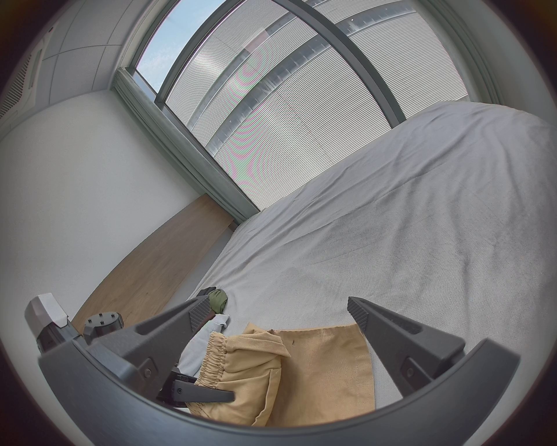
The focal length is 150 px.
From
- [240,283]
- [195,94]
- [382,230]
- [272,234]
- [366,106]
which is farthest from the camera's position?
[195,94]

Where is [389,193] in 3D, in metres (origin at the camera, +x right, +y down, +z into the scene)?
(0.310, -0.083, 0.356)

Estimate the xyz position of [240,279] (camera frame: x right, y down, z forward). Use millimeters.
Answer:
(-156, 230, 587)

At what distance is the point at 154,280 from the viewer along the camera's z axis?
750 mm

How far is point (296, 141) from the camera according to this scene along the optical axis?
1077mm

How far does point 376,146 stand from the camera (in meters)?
0.678

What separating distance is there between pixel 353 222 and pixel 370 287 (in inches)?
7.95

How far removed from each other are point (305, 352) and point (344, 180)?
0.647 meters

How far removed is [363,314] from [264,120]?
130.3 centimetres

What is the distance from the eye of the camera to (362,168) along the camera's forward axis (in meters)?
0.597

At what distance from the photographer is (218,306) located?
1.569ft

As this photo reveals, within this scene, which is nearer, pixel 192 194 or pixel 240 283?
pixel 240 283

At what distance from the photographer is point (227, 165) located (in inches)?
52.29

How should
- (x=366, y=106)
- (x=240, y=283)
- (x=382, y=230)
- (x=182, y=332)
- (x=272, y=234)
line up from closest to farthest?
(x=182, y=332)
(x=382, y=230)
(x=240, y=283)
(x=272, y=234)
(x=366, y=106)

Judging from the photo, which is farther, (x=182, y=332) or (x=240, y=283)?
(x=240, y=283)

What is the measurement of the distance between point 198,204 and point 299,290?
125.7 centimetres

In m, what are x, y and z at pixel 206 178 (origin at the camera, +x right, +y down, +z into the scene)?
(-0.643, -0.399, 1.248)

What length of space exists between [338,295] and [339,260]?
0.088 m

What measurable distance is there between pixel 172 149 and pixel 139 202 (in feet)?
1.877

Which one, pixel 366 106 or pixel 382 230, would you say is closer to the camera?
pixel 382 230

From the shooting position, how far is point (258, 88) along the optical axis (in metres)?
0.912

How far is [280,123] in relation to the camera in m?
1.025

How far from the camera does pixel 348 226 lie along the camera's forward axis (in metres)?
0.388
